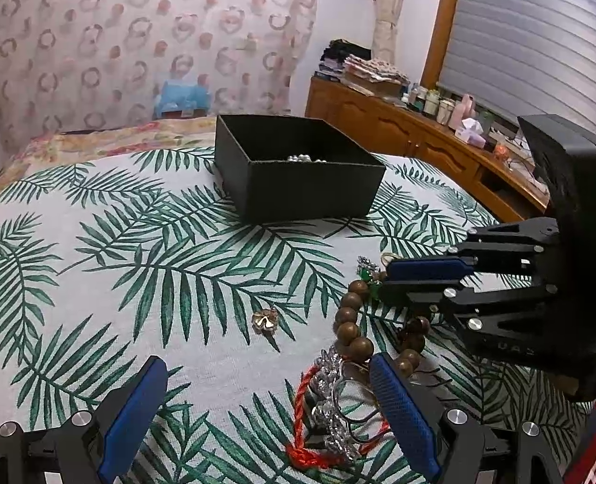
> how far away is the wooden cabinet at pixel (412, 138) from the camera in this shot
Estimated at 1.402 m.
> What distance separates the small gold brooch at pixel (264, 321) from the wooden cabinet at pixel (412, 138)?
Approximately 1.516 m.
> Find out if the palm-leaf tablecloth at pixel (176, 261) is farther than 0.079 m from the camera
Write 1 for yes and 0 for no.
1
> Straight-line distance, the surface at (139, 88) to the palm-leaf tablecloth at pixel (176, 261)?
Just about 1.981 m.
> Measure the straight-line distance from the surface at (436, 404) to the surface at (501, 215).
Straight line: 1.281 m.
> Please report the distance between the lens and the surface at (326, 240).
Close to 0.239 m.
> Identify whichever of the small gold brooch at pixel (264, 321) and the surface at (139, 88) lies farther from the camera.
The farther one is the surface at (139, 88).
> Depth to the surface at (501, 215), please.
1.030 m.
